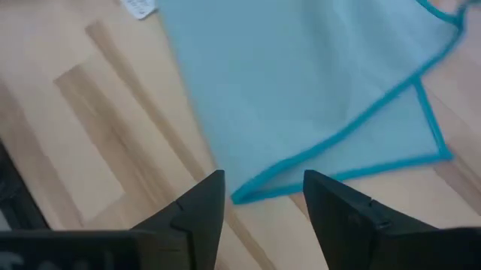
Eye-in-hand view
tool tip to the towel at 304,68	4.5 in.
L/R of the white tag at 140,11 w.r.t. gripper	Left.
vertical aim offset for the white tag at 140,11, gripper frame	Up: 3.2 in.
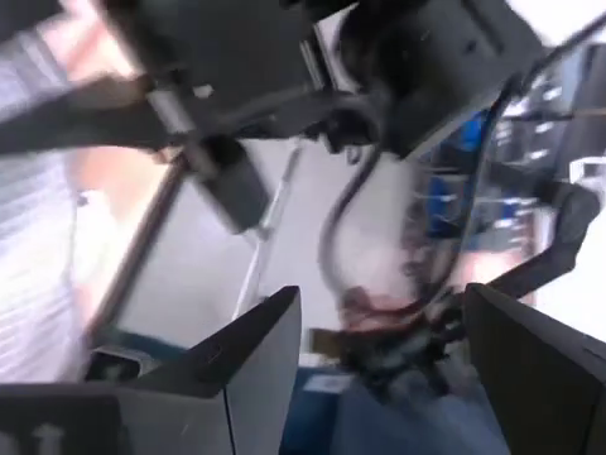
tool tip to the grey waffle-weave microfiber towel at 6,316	8.7 in.
